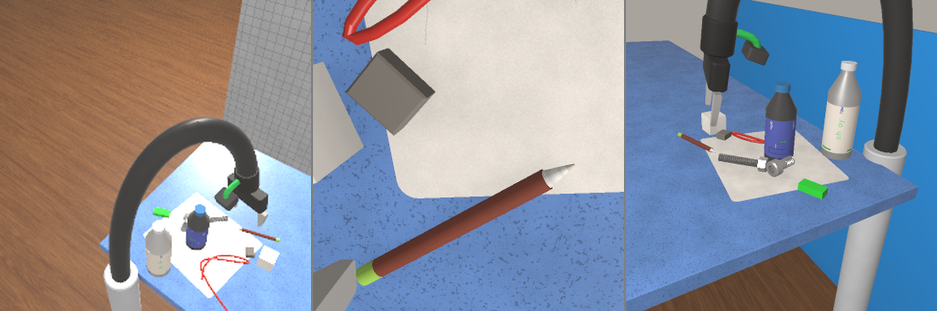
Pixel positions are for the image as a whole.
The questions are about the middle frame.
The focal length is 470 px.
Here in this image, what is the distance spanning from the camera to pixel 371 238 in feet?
0.782

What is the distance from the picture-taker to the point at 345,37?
199mm

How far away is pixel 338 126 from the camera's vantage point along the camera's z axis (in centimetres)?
20.7

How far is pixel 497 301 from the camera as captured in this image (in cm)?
23.5

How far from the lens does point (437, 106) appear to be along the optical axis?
0.206m

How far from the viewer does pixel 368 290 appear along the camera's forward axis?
0.823 ft

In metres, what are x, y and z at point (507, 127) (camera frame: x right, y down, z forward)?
(0.017, -0.012, 0.202)

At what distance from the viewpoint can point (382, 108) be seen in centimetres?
19.7

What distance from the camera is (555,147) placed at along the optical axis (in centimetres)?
20.0

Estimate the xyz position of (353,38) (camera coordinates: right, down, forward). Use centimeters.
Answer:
(-4.7, -4.8, 19.8)

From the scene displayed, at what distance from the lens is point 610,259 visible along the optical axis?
0.213m
